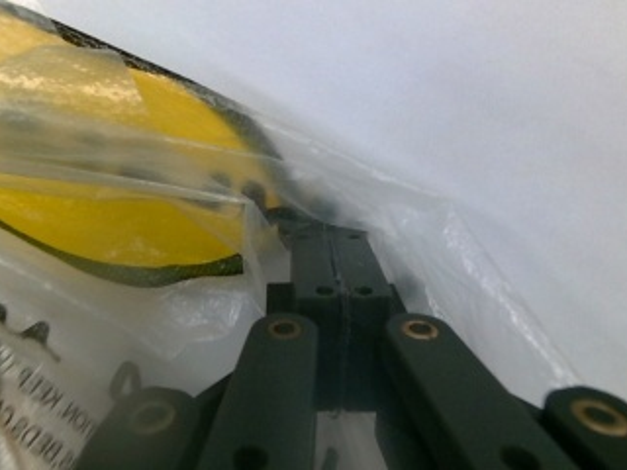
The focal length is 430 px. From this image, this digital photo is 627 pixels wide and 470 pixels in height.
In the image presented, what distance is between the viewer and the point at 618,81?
0.13m

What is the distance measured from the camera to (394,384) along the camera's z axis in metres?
0.07

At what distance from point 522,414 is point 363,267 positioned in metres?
0.04

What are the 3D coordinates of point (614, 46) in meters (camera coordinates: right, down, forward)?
(0.095, -0.060, 0.139)

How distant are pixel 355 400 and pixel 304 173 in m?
0.07

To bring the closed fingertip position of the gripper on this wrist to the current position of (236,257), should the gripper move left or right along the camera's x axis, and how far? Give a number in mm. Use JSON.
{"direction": "left", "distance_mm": 25}

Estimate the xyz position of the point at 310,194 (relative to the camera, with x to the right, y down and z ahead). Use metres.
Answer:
(-0.001, -0.012, 0.132)

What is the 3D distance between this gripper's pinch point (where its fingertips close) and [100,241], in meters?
0.06

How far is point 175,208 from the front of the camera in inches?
4.95

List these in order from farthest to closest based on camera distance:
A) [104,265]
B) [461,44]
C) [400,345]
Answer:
[461,44], [104,265], [400,345]

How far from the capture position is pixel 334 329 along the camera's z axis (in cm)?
8.0

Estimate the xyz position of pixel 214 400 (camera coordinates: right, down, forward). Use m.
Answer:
(-0.014, 0.024, 0.061)

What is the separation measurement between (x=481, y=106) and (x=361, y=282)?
87 millimetres

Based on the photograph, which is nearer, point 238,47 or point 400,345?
point 400,345

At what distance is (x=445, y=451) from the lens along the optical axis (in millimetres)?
52

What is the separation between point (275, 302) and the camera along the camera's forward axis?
0.274 ft

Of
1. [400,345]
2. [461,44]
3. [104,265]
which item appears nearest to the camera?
[400,345]

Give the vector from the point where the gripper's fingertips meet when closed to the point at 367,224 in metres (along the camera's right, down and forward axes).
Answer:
(0.015, -0.010, 0.022)

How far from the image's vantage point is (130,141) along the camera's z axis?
130 millimetres

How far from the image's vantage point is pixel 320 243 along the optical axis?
0.10 meters

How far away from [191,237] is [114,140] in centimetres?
4.0

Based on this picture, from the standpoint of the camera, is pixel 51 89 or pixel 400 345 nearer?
pixel 400 345

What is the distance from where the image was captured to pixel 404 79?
14.4cm

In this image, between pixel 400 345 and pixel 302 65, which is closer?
pixel 400 345

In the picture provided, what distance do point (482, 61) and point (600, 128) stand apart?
1.57 inches

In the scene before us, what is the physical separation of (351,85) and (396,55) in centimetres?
1.7

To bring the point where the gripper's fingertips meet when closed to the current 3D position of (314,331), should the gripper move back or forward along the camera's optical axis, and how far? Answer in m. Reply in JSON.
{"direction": "back", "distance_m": 0.043}
